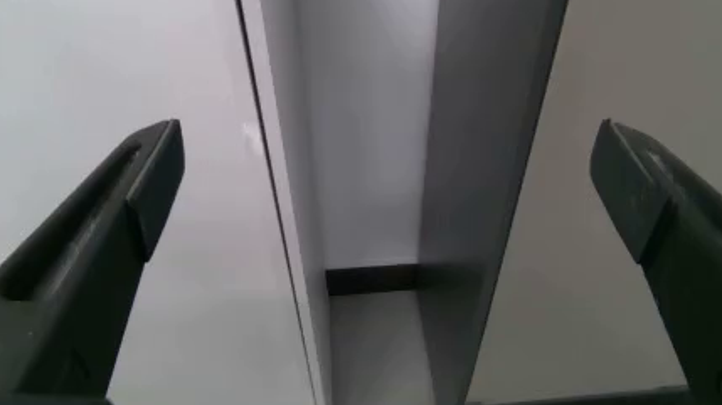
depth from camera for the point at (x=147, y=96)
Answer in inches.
15.2 in
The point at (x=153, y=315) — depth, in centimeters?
62.8 cm
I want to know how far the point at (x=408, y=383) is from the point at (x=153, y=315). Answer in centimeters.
48.8 cm
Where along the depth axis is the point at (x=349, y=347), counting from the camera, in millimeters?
983 mm
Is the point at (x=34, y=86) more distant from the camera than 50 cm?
nope
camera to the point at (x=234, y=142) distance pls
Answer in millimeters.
427 mm
